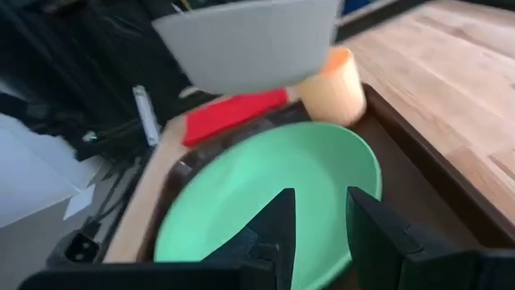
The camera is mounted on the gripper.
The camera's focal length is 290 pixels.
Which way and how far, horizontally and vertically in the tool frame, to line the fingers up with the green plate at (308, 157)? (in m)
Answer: right 0.012, then down 0.087
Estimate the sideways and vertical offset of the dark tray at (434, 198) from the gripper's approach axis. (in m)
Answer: right 0.123, then down 0.082
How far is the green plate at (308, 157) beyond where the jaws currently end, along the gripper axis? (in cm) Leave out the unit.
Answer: 25.4
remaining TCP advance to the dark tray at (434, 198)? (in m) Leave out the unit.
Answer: 0.140
